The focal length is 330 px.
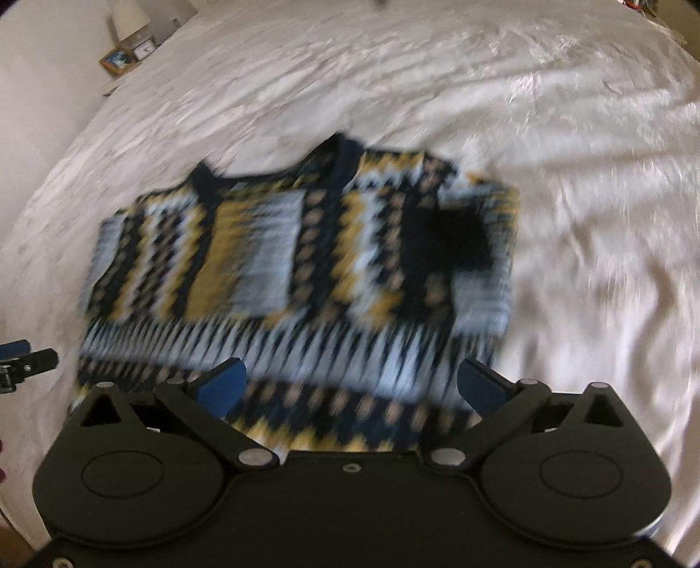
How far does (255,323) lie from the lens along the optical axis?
236 mm

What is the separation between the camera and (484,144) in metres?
0.273

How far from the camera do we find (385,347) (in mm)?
206

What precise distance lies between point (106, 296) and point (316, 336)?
0.264 meters

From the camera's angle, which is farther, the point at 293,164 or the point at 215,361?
the point at 293,164

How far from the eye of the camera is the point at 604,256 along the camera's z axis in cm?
19.7

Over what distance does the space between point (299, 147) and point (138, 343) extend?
261 mm

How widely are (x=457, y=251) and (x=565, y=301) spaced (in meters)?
0.087

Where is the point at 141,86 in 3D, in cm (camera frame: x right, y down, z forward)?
(-62.0, -58.6, 65.9)

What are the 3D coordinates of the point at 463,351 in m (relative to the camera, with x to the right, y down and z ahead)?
(0.067, 0.039, 0.192)

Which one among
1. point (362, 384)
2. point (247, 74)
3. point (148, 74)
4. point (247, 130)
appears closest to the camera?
point (362, 384)

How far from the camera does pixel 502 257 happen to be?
214 mm

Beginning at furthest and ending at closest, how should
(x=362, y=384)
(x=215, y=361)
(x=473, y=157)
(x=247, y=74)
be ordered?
(x=247, y=74) → (x=473, y=157) → (x=215, y=361) → (x=362, y=384)

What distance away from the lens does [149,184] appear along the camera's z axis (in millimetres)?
377

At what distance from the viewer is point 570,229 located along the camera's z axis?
0.706ft

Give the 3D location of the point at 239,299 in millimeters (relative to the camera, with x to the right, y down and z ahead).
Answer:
(-92, 9, 249)

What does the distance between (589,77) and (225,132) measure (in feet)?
1.721

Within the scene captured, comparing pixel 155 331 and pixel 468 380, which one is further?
pixel 155 331

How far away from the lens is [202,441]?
0.198 ft

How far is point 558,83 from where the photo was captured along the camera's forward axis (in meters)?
0.299

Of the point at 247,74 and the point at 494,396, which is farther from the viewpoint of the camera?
the point at 247,74

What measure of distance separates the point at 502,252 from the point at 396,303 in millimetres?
85

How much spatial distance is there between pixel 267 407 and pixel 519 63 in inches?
20.04
